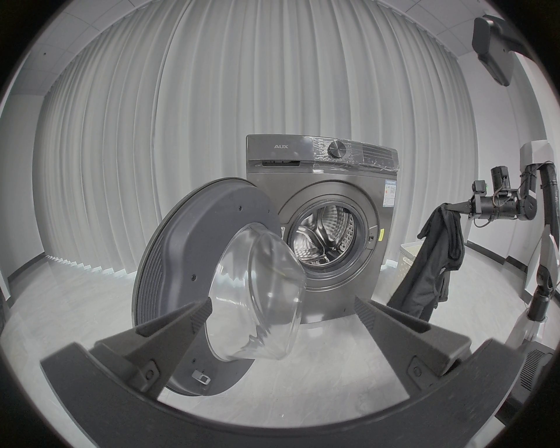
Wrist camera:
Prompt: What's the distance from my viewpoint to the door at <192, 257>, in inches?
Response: 6.1 in

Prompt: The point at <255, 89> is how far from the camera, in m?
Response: 0.722 m

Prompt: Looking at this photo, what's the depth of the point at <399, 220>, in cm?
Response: 106.5 cm

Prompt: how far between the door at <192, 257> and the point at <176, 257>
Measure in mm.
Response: 19 mm

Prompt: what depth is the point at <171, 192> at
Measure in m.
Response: 0.810 m

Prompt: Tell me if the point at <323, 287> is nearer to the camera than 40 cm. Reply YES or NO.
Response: NO

